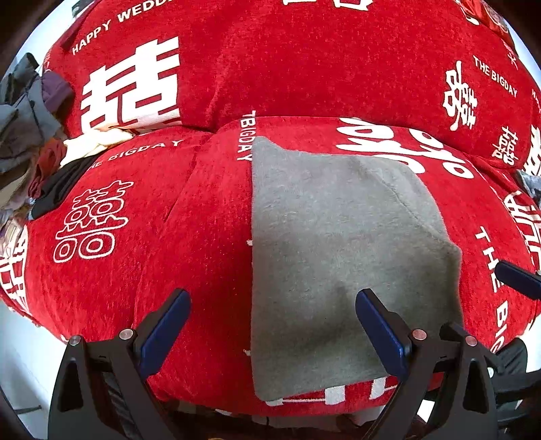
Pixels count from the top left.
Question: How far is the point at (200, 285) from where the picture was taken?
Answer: 206 mm

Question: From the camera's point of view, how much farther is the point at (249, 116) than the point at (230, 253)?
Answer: 214 mm

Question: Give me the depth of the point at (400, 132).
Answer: 389 mm

